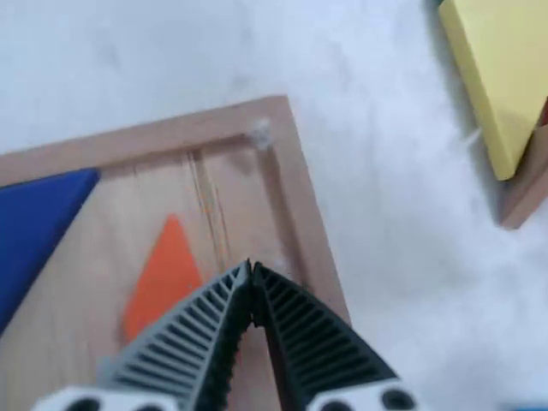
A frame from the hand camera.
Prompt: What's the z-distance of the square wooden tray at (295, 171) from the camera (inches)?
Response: Roughly 4.6 inches

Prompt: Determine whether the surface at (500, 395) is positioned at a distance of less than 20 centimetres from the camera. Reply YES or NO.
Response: YES

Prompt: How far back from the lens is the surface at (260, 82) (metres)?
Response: Roughly 0.118 metres

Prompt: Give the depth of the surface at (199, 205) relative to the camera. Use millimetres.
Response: Roughly 115 millimetres

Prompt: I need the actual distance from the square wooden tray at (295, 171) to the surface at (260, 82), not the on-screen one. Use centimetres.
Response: Roughly 2.9 centimetres

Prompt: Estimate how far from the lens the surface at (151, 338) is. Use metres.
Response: Roughly 0.093 metres

